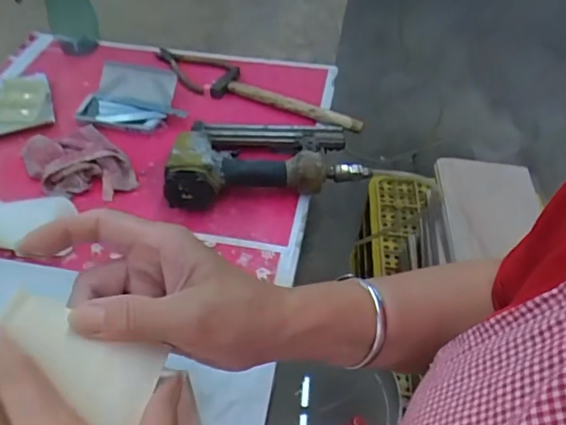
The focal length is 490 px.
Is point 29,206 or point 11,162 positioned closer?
point 29,206

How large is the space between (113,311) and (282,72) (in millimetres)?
702

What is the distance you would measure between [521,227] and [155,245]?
74.2cm

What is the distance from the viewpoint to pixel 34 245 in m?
0.266

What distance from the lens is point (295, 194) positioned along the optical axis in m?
0.632

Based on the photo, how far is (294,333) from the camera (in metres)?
0.286

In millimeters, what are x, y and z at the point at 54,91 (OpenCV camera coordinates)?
(-365, -192, 785)

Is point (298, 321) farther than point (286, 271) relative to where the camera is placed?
No

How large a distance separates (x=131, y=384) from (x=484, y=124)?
181.2cm

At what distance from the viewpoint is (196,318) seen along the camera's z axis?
0.250 metres

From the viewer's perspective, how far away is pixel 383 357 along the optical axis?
0.326 metres

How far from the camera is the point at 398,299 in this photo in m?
0.336

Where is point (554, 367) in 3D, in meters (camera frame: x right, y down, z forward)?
(0.114, 0.065, 0.208)

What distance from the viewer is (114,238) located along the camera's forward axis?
27.5 cm

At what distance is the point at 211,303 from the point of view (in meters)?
0.256

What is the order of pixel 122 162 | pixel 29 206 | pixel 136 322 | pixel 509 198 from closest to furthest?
pixel 136 322
pixel 29 206
pixel 122 162
pixel 509 198

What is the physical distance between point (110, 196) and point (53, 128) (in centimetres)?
18.4

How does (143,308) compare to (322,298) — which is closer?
(143,308)

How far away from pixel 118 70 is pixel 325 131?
0.338 m

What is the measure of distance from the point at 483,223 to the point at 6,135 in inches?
29.82

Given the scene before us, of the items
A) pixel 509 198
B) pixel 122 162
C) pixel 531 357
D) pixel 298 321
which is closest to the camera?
pixel 531 357

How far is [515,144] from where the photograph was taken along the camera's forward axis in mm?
1868

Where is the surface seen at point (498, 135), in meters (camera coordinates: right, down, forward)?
(0.787, -0.282, 1.844)
